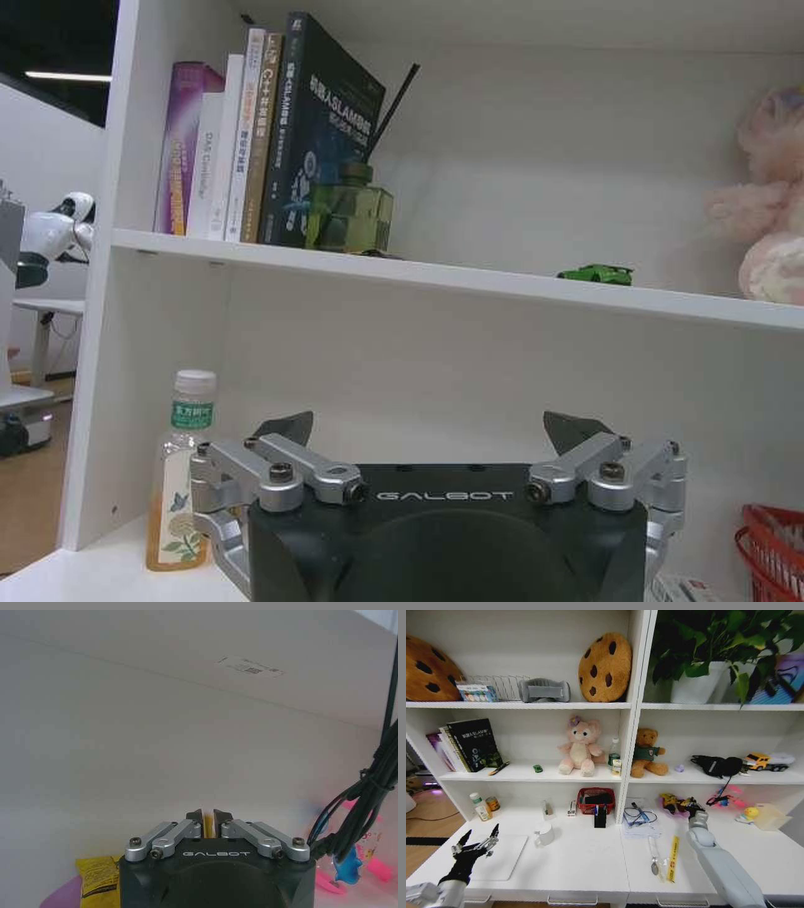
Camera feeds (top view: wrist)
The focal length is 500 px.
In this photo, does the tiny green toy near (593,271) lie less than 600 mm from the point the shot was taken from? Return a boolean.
True
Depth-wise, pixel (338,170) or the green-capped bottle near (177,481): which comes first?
It's the green-capped bottle near (177,481).
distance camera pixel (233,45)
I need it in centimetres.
67.4 cm.
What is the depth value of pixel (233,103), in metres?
It's 0.543 m away.
